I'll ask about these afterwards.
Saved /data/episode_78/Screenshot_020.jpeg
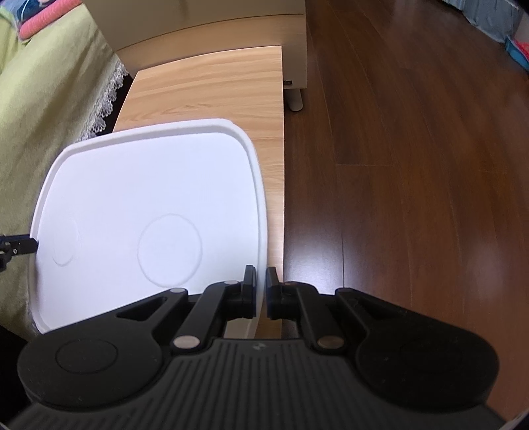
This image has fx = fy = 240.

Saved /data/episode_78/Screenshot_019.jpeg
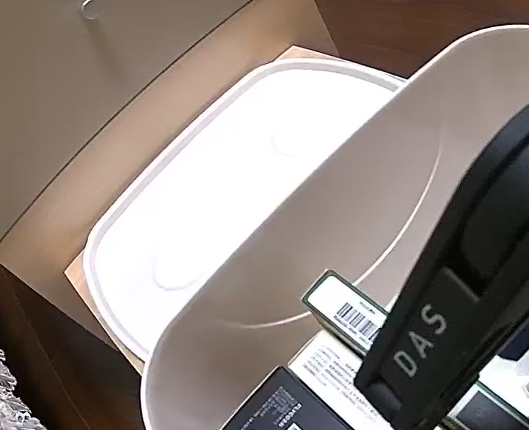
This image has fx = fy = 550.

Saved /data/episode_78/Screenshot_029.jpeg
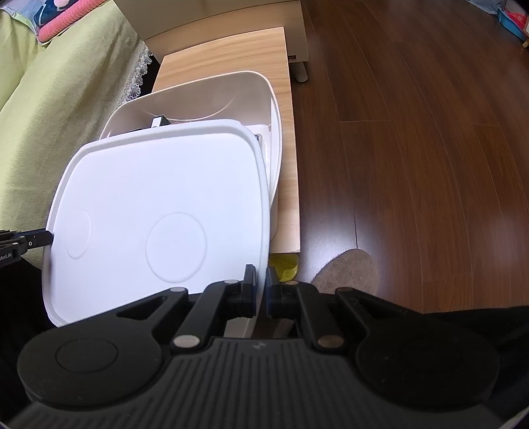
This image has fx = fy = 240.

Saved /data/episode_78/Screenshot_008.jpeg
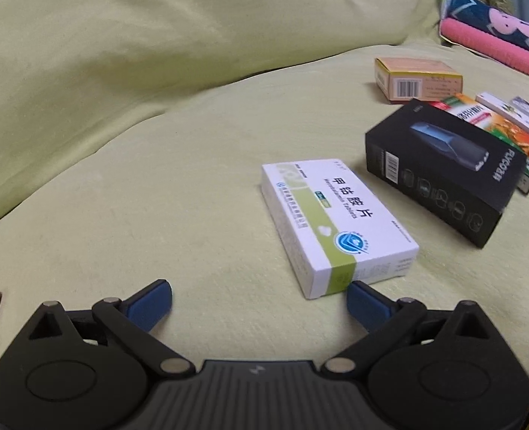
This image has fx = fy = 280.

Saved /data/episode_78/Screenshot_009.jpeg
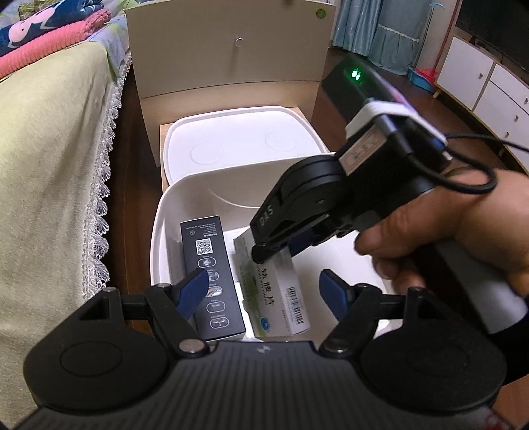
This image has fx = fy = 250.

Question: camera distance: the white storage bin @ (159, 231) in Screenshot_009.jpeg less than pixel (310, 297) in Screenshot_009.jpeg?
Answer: yes

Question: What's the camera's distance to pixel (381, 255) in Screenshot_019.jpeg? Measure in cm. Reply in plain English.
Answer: Close to 29.5 centimeters.

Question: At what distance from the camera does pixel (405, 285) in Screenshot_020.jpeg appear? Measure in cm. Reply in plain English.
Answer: It's about 54.1 centimeters away.

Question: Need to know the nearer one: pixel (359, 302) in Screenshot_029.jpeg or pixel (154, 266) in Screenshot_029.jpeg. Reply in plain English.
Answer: Looks like pixel (359, 302) in Screenshot_029.jpeg.

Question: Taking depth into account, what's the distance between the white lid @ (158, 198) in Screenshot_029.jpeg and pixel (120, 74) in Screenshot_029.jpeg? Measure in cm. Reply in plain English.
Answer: Estimated: 78.9 centimeters.

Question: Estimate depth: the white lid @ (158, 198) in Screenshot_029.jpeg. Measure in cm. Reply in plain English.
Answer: The camera is 17.9 centimeters from the white lid @ (158, 198) in Screenshot_029.jpeg.

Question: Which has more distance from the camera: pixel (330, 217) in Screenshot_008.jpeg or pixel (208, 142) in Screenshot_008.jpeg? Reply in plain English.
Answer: Pixel (208, 142) in Screenshot_008.jpeg, it's more distant.

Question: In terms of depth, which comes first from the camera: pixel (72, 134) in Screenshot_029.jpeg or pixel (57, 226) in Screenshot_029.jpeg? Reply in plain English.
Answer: It's pixel (57, 226) in Screenshot_029.jpeg.

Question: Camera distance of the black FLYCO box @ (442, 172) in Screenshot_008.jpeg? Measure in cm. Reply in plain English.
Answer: Roughly 16.8 centimeters.

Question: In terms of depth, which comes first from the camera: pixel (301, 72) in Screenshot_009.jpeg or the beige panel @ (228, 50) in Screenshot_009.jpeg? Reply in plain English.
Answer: The beige panel @ (228, 50) in Screenshot_009.jpeg, by the look of it.

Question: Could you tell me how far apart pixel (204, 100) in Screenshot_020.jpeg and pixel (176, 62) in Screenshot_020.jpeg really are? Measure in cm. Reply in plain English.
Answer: It's about 17.2 centimeters.

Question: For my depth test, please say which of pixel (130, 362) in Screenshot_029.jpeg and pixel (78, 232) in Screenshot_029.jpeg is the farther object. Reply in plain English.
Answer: pixel (78, 232) in Screenshot_029.jpeg

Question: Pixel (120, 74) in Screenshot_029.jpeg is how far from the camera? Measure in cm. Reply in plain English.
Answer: The camera is 66.0 centimeters from pixel (120, 74) in Screenshot_029.jpeg.

